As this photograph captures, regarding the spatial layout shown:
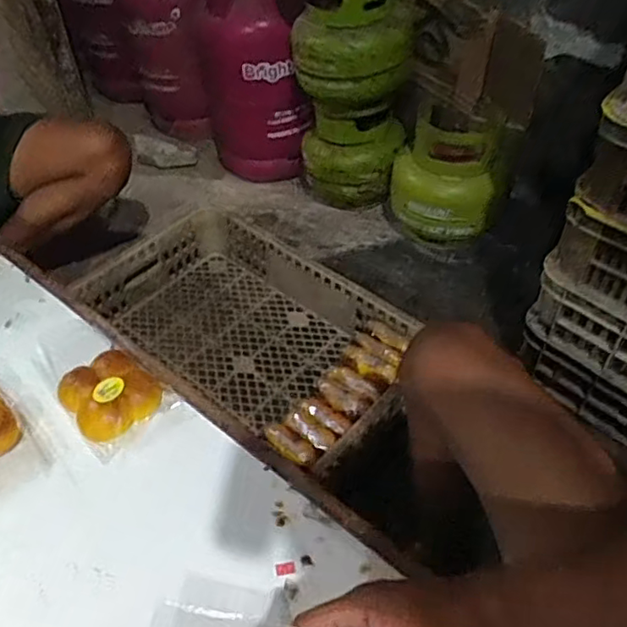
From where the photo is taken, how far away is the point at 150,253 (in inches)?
48.21

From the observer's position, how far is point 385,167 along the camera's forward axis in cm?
138.8

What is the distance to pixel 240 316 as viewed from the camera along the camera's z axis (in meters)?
1.234

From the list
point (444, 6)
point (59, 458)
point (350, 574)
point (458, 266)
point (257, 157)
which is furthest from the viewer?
point (257, 157)

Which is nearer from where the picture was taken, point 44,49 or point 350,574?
point 350,574

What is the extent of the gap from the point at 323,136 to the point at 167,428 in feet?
2.834

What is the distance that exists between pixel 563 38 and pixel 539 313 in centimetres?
63.0

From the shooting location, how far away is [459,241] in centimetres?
138.4

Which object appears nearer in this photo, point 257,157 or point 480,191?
point 480,191

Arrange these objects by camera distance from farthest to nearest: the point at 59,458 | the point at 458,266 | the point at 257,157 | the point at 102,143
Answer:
the point at 257,157
the point at 458,266
the point at 102,143
the point at 59,458

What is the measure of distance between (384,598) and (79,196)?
967 mm

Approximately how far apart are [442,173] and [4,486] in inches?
38.45

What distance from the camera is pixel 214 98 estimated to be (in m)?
1.449

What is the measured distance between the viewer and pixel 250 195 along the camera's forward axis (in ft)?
5.179

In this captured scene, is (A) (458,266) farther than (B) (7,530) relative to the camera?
Yes

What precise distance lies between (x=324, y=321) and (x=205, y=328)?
0.241m

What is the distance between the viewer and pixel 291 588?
634mm

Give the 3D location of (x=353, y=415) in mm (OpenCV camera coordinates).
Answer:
(63, 161, 945)

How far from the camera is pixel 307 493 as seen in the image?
2.286 feet

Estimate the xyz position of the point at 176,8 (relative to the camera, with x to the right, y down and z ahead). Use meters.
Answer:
(-0.325, -0.721, 1.422)

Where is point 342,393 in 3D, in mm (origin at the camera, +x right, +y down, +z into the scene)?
(47, 130, 982)

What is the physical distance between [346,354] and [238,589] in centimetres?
45.9

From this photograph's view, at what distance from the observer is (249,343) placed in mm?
1184
